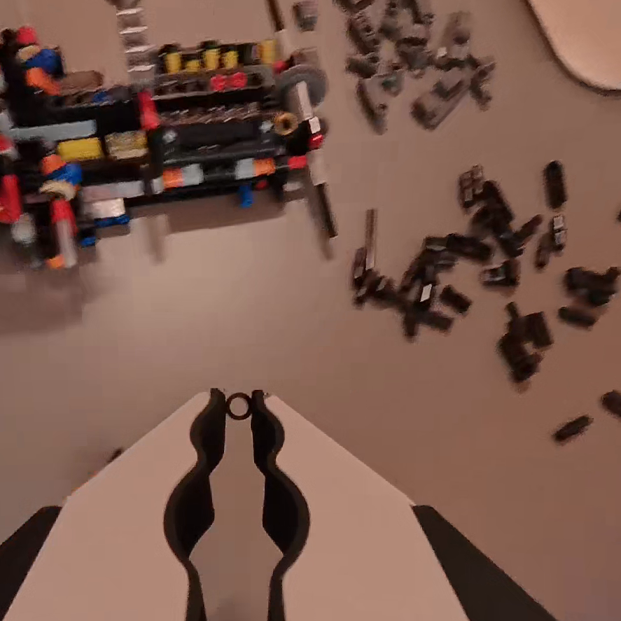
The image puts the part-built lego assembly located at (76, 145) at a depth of 25.9 cm.
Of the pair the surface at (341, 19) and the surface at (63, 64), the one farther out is the surface at (341, 19).
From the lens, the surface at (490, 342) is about 26.9 cm away.
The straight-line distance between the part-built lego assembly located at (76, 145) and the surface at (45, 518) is 21.3 cm.
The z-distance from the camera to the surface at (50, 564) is 7.1 cm.
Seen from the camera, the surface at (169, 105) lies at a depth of 25.5 cm.
